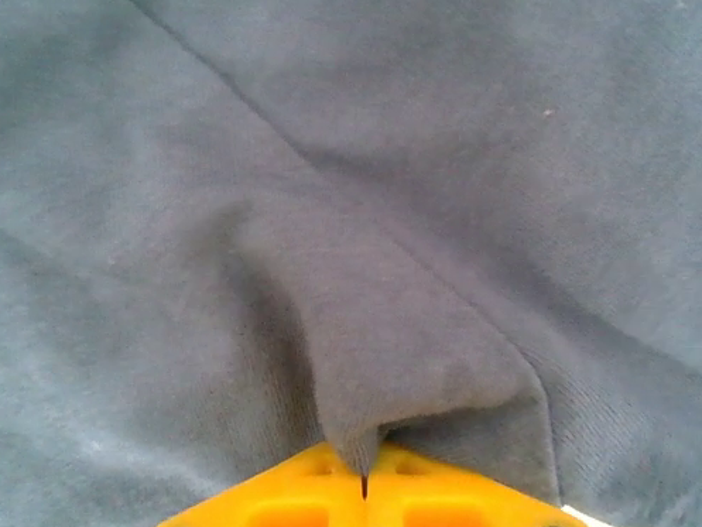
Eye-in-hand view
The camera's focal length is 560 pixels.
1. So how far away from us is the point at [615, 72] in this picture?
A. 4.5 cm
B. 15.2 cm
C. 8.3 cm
C.
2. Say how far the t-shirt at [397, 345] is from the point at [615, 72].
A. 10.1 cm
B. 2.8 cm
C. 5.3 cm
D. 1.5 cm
C.
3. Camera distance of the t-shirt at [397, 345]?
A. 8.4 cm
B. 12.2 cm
A.
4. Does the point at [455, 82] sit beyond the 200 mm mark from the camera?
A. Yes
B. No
B.
